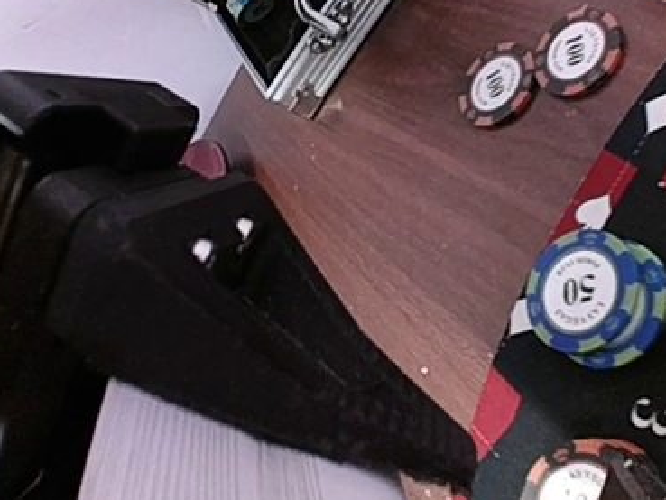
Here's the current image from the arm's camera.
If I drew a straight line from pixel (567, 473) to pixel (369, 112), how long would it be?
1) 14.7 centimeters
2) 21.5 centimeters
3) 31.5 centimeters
2
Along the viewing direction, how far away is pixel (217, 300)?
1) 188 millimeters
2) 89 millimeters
2
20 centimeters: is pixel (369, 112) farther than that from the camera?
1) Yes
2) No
1
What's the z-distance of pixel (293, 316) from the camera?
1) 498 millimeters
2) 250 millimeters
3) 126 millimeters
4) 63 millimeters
3
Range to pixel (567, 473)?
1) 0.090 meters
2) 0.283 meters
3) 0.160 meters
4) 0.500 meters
3
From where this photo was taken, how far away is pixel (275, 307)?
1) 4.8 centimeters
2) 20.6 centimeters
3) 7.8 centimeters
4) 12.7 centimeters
4
